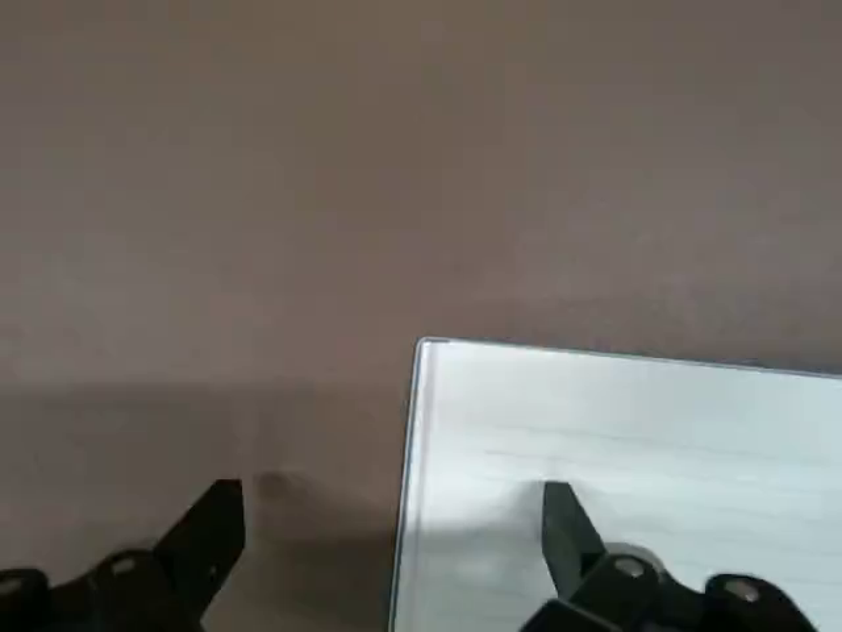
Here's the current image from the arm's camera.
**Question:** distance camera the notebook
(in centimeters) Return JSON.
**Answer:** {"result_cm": 14.7}

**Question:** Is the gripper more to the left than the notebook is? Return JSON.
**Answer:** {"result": true}

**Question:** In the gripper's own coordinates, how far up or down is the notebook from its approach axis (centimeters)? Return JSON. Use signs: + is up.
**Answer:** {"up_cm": 1.0}

